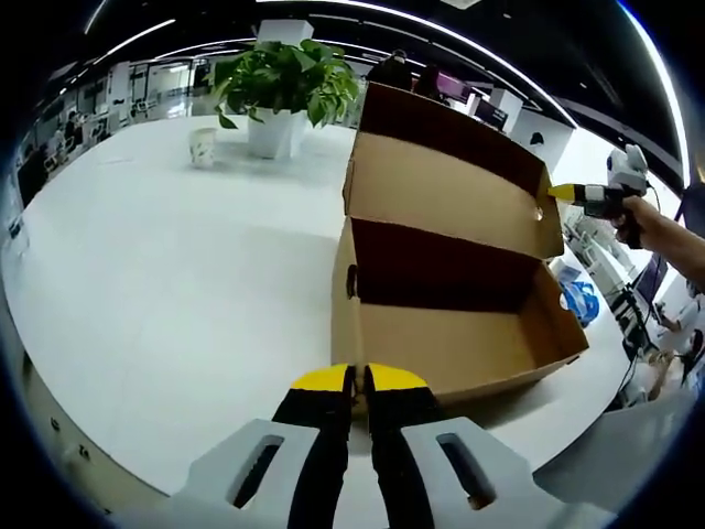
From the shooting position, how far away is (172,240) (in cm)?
24.3

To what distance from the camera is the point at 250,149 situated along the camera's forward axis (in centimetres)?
48.0

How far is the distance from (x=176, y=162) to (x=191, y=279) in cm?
42.0

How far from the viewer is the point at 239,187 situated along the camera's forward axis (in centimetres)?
37.1

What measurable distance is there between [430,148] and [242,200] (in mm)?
302

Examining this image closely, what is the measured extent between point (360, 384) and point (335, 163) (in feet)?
1.815

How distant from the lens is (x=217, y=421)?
12.8 centimetres

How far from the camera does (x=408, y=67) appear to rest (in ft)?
6.373

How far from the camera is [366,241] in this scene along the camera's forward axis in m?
0.221

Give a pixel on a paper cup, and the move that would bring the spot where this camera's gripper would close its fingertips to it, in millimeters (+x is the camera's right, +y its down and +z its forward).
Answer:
(203,147), offset (-334, -298, 242)

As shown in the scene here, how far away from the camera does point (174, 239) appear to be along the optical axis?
0.806ft

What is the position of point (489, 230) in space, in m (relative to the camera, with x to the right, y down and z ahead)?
(0.164, -0.041, 0.263)

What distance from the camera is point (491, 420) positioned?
0.179 m

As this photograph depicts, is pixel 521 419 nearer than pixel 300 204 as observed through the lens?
Yes

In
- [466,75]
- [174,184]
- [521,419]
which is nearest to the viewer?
[521,419]

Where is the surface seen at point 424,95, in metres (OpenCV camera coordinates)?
(0.728, -1.918, 2.087)

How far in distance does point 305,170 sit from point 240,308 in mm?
371
